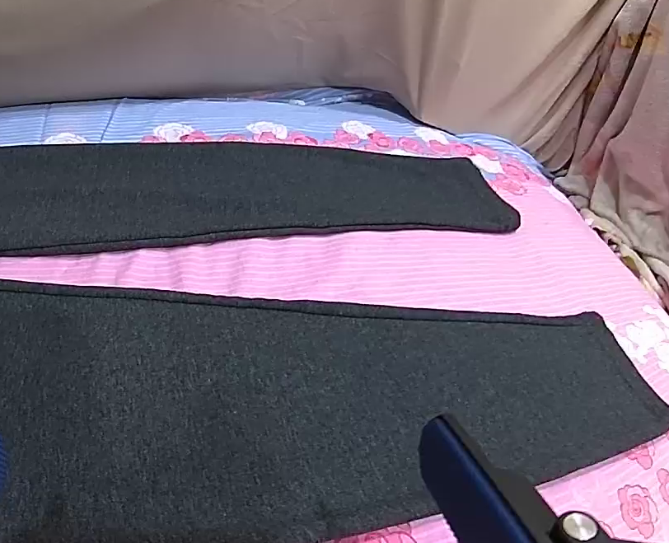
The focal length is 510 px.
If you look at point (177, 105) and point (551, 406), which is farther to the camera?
point (177, 105)

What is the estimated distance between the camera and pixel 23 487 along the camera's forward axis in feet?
0.532

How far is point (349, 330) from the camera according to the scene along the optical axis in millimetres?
286

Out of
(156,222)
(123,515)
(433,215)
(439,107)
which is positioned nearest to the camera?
(123,515)

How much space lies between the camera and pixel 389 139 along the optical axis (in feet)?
1.757

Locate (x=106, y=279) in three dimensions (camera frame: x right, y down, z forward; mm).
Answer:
(-134, 5, 279)

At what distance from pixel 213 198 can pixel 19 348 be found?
187mm

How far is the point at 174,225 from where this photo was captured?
32.8cm

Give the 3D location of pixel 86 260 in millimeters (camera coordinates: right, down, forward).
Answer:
(-153, -7, 288)

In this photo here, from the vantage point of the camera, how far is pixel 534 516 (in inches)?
3.09

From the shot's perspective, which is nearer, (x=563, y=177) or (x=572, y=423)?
(x=572, y=423)

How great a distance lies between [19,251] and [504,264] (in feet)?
1.164

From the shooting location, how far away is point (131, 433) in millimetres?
198

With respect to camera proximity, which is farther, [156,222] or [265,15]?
[265,15]

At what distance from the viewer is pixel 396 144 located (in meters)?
0.533

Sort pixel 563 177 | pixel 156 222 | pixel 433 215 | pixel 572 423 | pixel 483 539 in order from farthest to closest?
pixel 563 177 → pixel 433 215 → pixel 156 222 → pixel 572 423 → pixel 483 539

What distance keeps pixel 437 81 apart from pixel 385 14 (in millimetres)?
96

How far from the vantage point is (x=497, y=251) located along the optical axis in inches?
16.06

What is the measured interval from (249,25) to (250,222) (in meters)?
0.238

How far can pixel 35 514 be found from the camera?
6.10 inches

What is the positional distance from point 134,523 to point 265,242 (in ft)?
0.705

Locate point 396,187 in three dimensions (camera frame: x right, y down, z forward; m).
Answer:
(0.056, -0.072, 0.440)

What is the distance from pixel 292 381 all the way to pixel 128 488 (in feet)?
0.314
